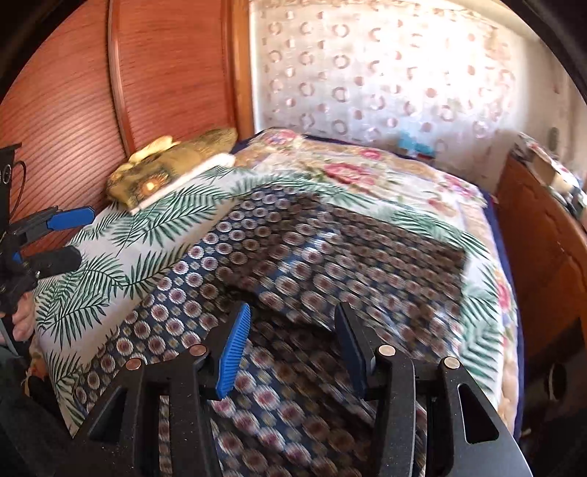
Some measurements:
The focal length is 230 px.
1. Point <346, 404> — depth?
15.2 centimeters.
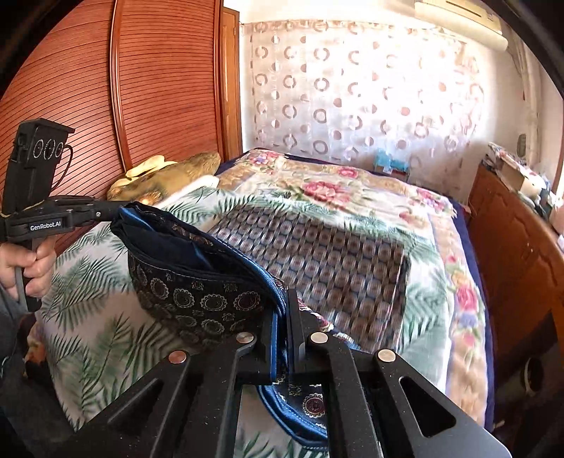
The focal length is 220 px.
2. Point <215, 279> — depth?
12.2 centimeters.
